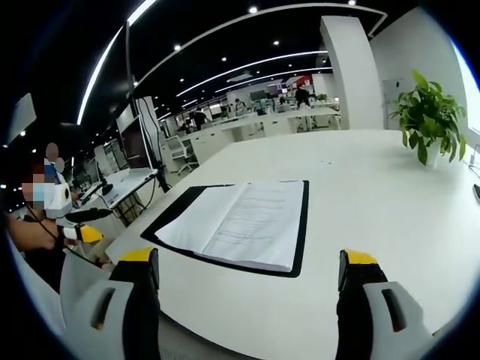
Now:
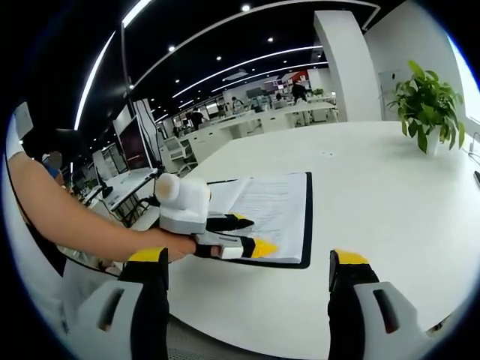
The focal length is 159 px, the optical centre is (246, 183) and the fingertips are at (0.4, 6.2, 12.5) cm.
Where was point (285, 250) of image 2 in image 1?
[276, 258]
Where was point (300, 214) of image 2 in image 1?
[294, 223]
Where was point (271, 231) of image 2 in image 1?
[264, 238]
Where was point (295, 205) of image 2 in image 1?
[289, 213]
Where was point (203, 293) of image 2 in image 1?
[195, 295]
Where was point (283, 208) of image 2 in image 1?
[278, 216]
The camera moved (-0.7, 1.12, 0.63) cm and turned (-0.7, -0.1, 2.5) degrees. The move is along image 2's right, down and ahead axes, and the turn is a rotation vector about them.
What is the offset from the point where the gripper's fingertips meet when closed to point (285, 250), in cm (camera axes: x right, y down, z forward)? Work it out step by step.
Match in image 1: (276, 258)
Lens distortion: small
Without the rotation = (276, 258) rotated by (0.7, 0.1, -2.5) degrees = (279, 254)
Parallax in x = 279 - 285 = -6 px, too small to triangulate
Depth ~ 24.2 cm
Right of the camera ~ 6.6 cm
Down from the camera ~ 11.2 cm
From the fingertips = (right, down, depth) - fingertips = (6.6, 11.2, 24.2) - (0.4, 6.2, 12.5) = (6.2, 5.0, 11.7) cm
Between the fingers? no
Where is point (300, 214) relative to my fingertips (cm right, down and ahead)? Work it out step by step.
Match in image 1: (294, 223)
Lens distortion: small
Without the rotation = (294, 223) rotated by (0.7, 0.1, -2.5) degrees = (296, 219)
Parallax in y = 219 - 214 = 5 px, too small to triangulate
Depth ~ 31.0 cm
Right of the camera ~ 11.2 cm
Down from the camera ~ 6.5 cm
From the fingertips = (right, down, depth) - fingertips = (11.2, 6.5, 31.0) - (0.4, 6.2, 12.5) = (10.8, 0.3, 18.5) cm
Between the fingers? no
